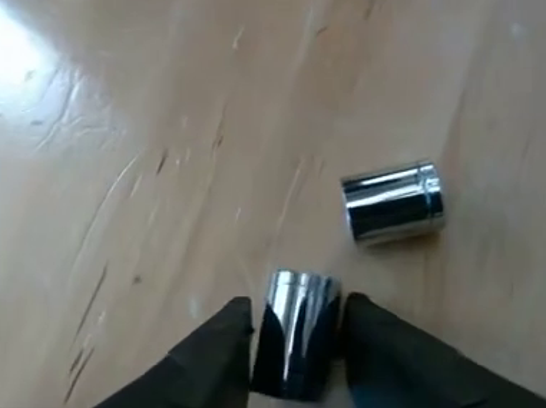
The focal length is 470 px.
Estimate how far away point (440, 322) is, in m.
0.087
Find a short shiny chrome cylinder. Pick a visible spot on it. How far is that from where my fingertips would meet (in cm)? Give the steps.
Where the fingertips would meet: at (305, 318), depth ≈ 11.0 cm
Short shiny chrome cylinder: at (294, 332), depth ≈ 8.4 cm
Forward = object depth - fingertip depth = 8.4 - 11.0 = -2.6 cm
Right of the fingertips ≈ -0.4 cm
Down from the fingertips ≈ -0.2 cm
Distance = √(forward² + right² + down²) = √((-2.6)² + (-0.4)² + (-0.2)²) = 2.6 cm
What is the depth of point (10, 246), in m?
0.124
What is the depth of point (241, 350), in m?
0.084
